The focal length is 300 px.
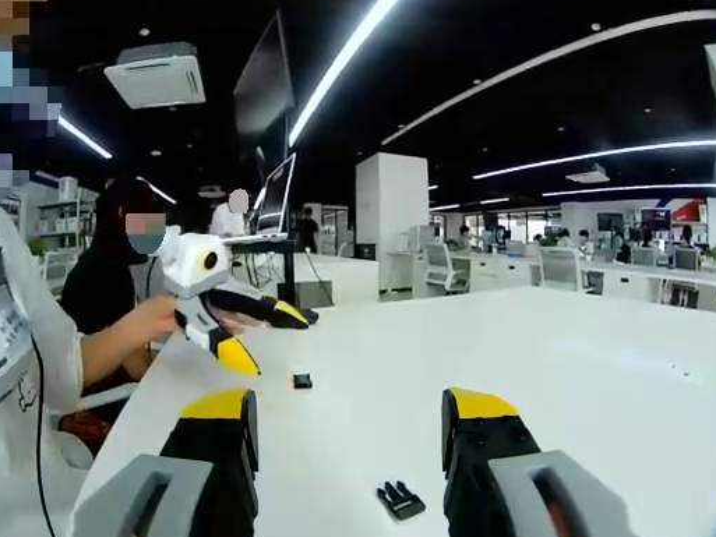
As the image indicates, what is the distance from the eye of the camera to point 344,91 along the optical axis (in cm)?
325.6

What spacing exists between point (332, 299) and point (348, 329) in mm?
1689

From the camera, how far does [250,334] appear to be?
51.4 cm

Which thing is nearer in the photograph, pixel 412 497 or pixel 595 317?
pixel 412 497

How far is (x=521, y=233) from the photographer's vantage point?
16.312 feet

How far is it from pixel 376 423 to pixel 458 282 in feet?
10.98

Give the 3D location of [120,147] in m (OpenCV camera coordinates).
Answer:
(-3.995, -2.055, 3.439)

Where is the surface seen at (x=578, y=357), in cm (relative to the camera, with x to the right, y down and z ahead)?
(33.2, 13.4, 33.6)

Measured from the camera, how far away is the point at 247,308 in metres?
0.37

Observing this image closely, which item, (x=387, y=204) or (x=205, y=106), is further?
(x=387, y=204)

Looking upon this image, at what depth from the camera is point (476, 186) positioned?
5.35 metres

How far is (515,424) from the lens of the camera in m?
0.07

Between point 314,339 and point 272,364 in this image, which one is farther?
point 314,339

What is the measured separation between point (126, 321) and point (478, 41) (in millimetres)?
3212

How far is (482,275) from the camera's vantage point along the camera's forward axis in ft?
9.58

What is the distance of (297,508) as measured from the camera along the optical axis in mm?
138

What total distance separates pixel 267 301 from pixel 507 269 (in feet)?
8.87
